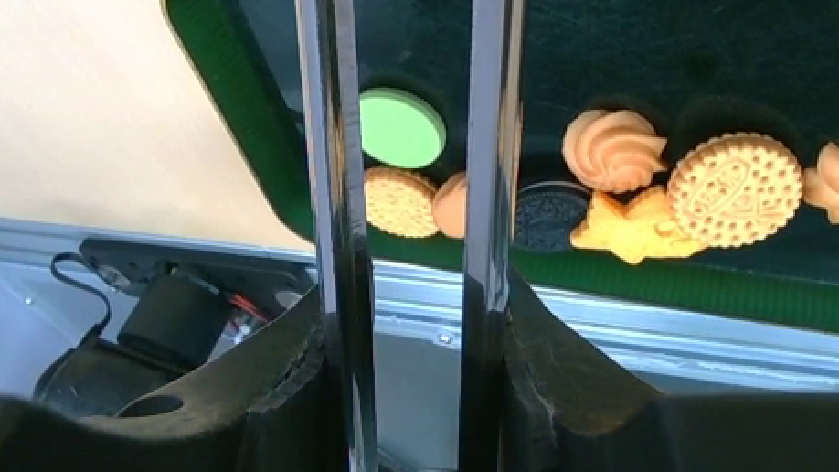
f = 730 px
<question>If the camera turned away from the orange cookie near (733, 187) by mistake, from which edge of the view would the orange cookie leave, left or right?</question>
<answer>right</answer>
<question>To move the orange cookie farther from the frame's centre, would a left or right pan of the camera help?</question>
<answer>left</answer>
